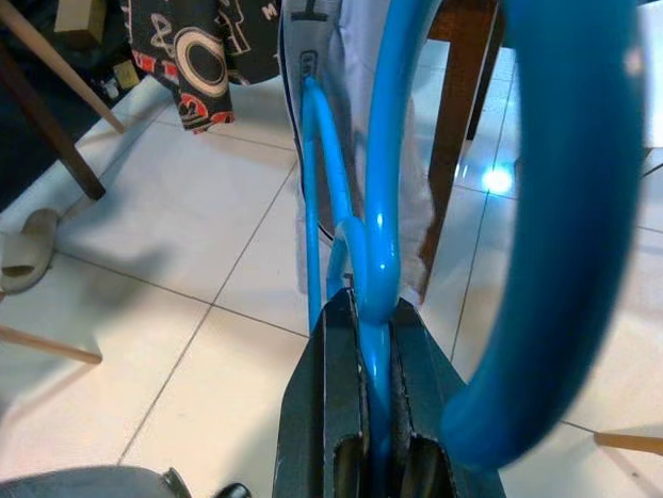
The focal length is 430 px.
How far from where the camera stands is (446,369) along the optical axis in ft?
0.23

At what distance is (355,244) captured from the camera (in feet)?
0.28

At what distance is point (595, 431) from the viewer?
77.9cm

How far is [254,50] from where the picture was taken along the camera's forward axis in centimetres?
56.6

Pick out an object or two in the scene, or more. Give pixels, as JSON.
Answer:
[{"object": "garment", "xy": [339, 59]}, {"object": "hanger", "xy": [376, 198]}]

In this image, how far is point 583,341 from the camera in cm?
4.6

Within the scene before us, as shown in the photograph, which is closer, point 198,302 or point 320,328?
point 320,328

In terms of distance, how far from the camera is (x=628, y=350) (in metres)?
0.85

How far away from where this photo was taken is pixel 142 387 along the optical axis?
0.89 meters

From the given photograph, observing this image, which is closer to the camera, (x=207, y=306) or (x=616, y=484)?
(x=616, y=484)

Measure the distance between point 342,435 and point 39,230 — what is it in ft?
4.29

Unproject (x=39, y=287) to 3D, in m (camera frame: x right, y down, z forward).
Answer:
(-0.722, 0.095, 1.054)

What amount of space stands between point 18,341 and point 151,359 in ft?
0.80

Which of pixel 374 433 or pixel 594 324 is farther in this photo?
pixel 374 433

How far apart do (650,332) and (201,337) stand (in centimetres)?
93.2

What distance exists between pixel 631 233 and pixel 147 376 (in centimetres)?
98.9

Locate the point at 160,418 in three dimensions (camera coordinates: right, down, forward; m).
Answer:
(-0.339, 0.334, 0.847)

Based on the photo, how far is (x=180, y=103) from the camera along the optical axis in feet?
2.22
